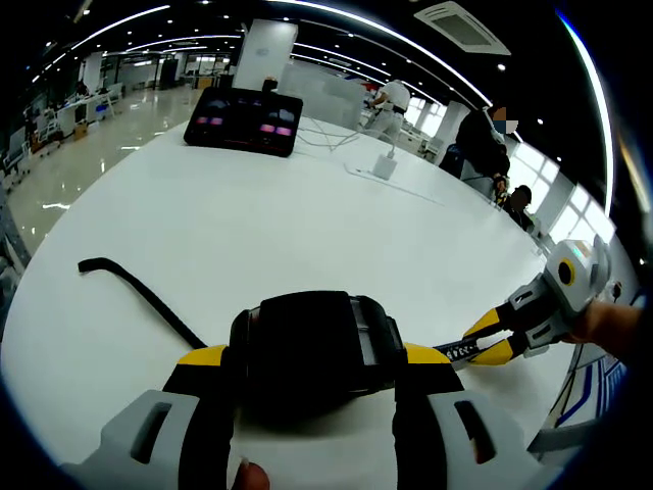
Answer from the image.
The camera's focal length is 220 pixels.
What's the straight distance from the surface at 148,306 over to the surface at 219,102?
Answer:
42.2 cm
Distance, the surface at 360,247 to the surface at 227,231?
Answer:
15.6 cm
Is the surface at 227,231 less than 40 cm from the camera?
Answer:
yes
From the camera, how far is the surface at 286,173?
Answer:
35.2 cm
How far from the camera would you say the surface at 360,247 is?
Answer:
26.1 cm
Compute the depth of the surface at 365,180 in camera coordinates.
Answer:
44.1 cm
depth check: the surface at 219,102 vs the surface at 148,306, which is farther
Answer:
the surface at 219,102
Could you estimate how far the surface at 240,197 is from the camera?
Answer:
26.1 cm
